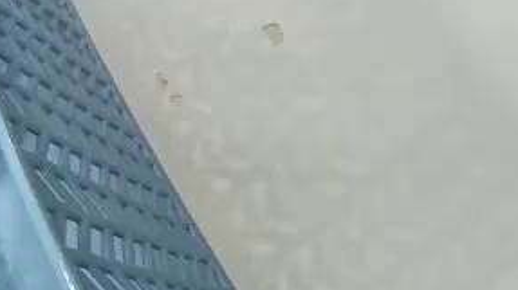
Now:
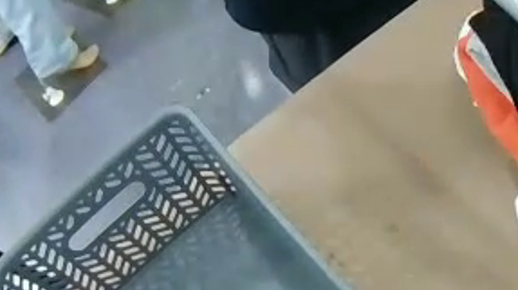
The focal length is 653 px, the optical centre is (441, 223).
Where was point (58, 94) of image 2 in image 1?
out of view
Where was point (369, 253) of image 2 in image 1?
[224, 79]
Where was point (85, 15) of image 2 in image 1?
out of view
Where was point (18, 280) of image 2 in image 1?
out of view
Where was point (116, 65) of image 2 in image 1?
out of view
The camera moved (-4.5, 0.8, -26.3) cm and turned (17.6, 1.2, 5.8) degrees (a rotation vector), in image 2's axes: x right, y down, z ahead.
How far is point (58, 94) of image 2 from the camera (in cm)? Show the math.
In image 1: out of view, so can't triangulate
Estimated depth ≈ 193.0 cm
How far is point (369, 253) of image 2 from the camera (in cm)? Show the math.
In image 1: (224, 79)
Lens distortion: too large to triangulate
Estimated depth ≈ 54.6 cm
